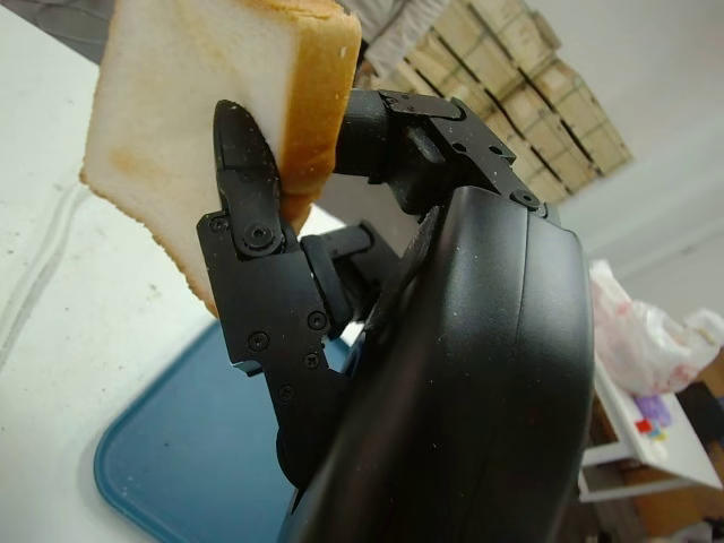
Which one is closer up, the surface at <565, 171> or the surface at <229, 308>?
the surface at <229, 308>

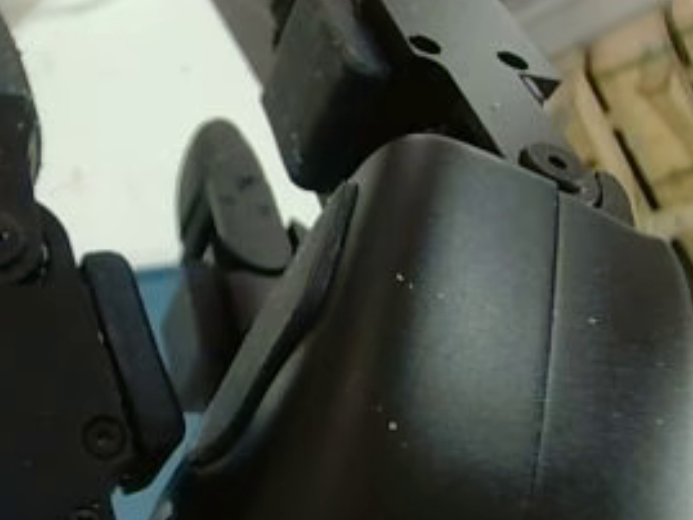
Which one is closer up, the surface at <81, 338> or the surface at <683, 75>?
the surface at <81, 338>

